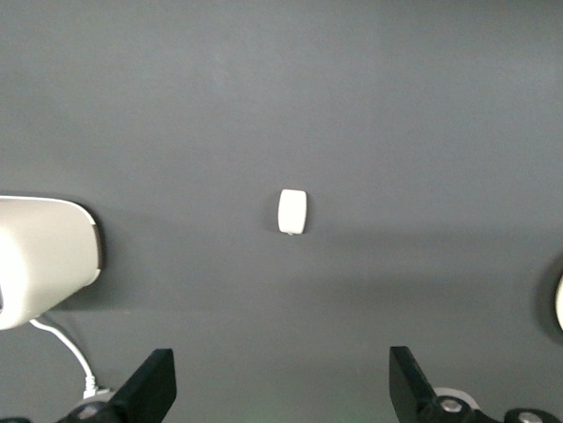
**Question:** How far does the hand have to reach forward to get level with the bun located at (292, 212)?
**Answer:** 14.1 inches

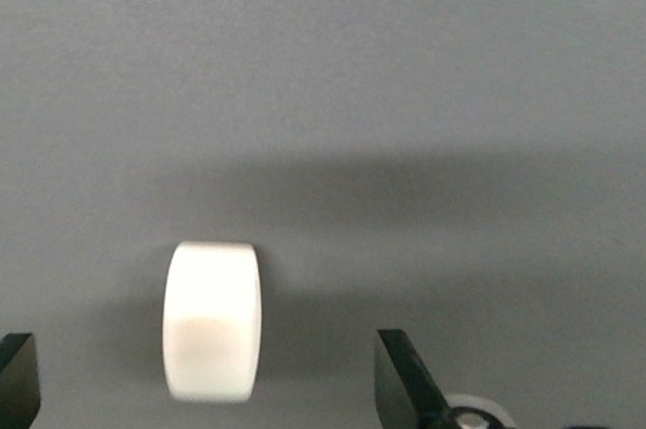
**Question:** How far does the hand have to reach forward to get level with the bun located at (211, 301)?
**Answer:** 2.1 inches

